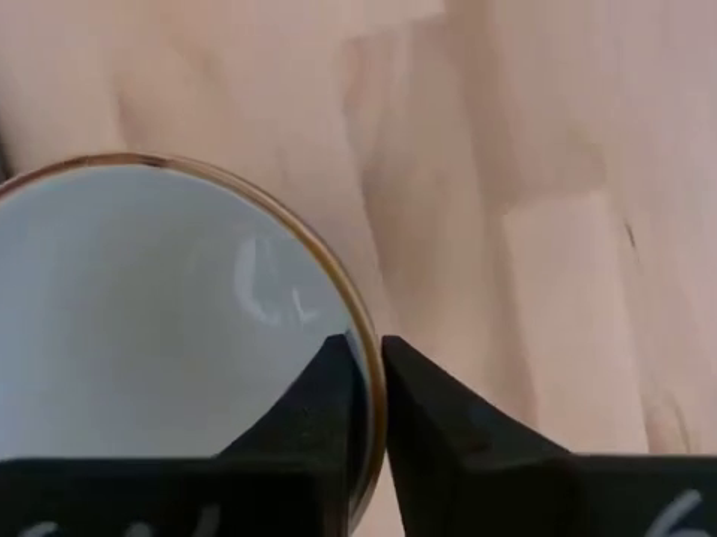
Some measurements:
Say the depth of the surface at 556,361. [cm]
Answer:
20.1 cm
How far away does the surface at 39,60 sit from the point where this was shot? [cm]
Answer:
19.2 cm
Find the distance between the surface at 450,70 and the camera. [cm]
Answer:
18.6 cm
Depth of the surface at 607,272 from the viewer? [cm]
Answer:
19.6 cm
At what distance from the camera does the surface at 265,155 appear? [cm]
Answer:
19.4 cm
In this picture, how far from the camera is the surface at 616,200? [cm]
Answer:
19.1 cm
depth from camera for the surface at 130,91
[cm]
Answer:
19.2 cm
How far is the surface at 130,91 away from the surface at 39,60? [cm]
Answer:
4.2 cm
